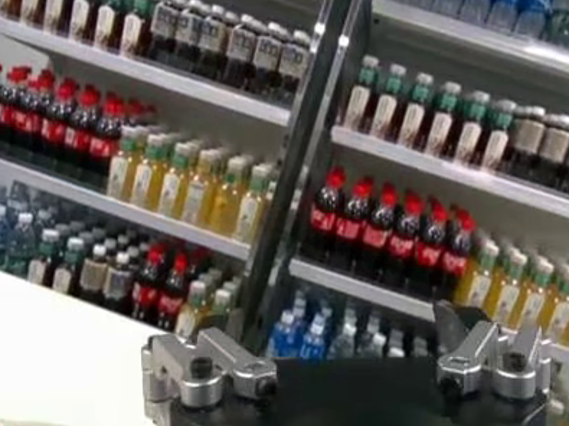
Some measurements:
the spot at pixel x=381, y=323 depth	1.38m
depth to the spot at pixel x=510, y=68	1.22m
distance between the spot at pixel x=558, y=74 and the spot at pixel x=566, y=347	0.70m
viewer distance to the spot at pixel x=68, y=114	1.32m
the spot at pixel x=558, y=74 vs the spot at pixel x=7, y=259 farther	The spot at pixel x=7, y=259
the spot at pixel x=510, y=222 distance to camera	1.44m
